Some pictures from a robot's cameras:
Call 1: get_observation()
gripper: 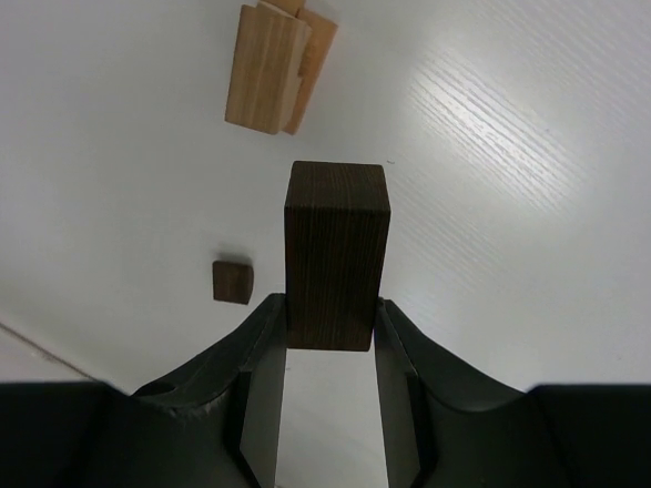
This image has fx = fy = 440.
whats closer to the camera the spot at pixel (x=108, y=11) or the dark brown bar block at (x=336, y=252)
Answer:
The dark brown bar block at (x=336, y=252) is closer.
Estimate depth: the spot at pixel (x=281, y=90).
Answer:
About 231 mm.
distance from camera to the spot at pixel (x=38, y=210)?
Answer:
368 mm, roughly.
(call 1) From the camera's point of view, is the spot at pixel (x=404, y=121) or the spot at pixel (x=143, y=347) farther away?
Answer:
The spot at pixel (x=143, y=347) is farther.
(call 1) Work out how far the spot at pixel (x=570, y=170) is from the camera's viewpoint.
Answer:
296 mm or so.
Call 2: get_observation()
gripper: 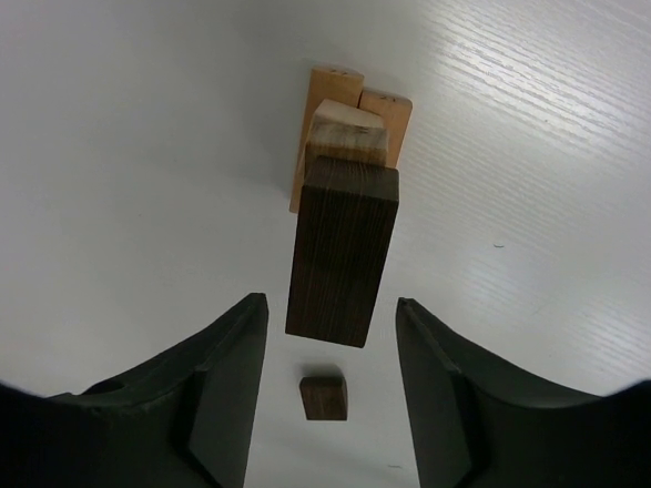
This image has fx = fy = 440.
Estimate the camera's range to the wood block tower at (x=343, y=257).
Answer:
Around 142 mm.
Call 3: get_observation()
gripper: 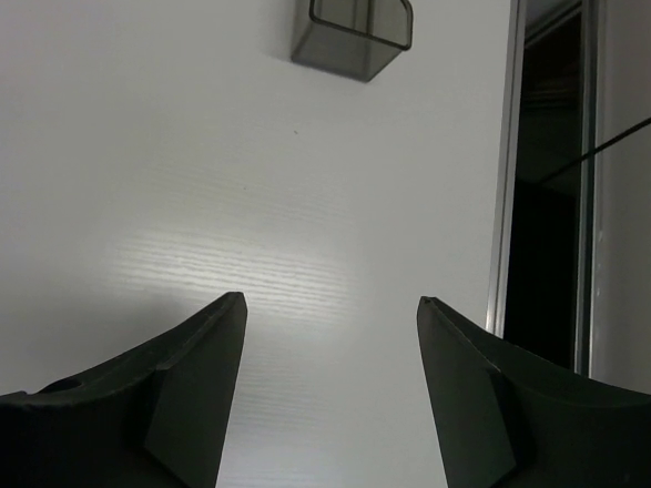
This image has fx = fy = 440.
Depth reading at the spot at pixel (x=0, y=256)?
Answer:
The camera is 274 mm from the spot at pixel (x=0, y=256).
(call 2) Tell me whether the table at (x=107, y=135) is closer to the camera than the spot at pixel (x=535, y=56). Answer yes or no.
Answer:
no
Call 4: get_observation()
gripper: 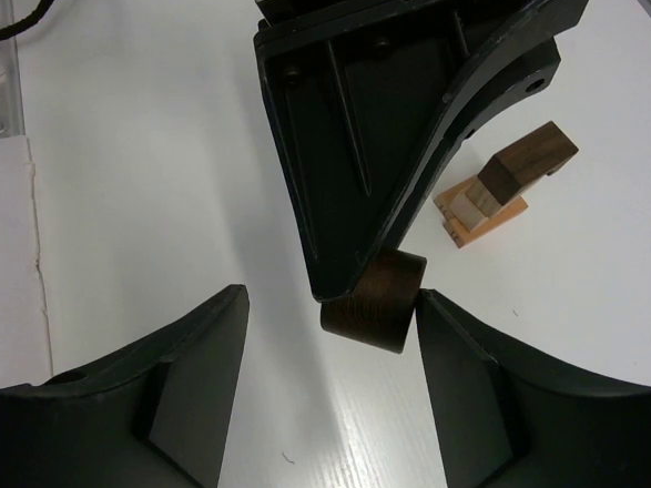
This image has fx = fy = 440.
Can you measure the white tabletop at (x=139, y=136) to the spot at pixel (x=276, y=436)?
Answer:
277 mm
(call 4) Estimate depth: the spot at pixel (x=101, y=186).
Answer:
Looks like 367 mm.
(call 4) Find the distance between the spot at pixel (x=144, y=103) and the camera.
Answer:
Looks like 403 mm.
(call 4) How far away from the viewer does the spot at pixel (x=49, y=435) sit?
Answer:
Its depth is about 51 mm.
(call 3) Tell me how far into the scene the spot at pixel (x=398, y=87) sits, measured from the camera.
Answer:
It's roughly 388 mm from the lens.
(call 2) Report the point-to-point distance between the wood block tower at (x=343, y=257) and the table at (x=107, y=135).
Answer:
My estimate is 176 mm.
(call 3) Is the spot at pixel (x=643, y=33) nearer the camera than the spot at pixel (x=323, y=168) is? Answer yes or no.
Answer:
no
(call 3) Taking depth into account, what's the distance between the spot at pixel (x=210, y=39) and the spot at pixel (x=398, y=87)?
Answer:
About 164 mm.
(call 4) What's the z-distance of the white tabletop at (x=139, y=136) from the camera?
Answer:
Roughly 388 mm.
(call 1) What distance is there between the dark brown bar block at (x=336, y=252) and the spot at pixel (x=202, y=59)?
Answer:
I'd say 231 mm.
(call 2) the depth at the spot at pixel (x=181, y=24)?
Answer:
The depth is 211 mm.
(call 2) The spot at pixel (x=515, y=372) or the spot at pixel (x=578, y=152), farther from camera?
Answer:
That would be the spot at pixel (x=578, y=152).
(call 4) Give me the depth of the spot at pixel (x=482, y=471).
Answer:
I'd estimate 88 mm.
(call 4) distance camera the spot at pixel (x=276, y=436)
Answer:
That's 306 mm.
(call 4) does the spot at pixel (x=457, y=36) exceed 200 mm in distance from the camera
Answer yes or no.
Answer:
no
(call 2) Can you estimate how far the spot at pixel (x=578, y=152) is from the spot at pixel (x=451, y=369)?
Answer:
I'd say 182 mm.
